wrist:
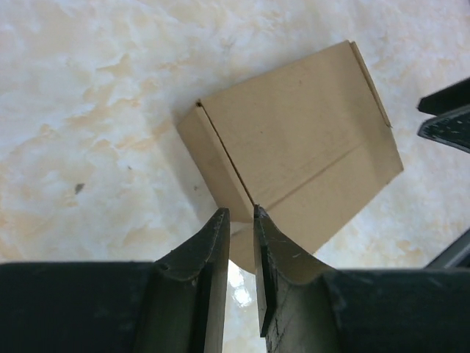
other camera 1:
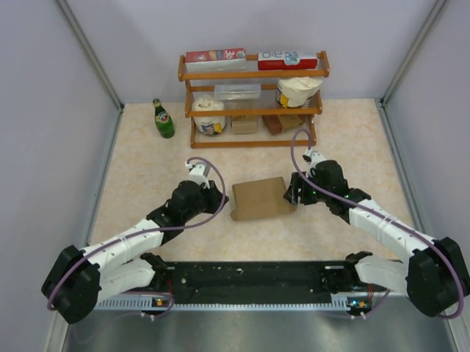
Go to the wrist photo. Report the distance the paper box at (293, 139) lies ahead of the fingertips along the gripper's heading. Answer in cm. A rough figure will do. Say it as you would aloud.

nine centimetres

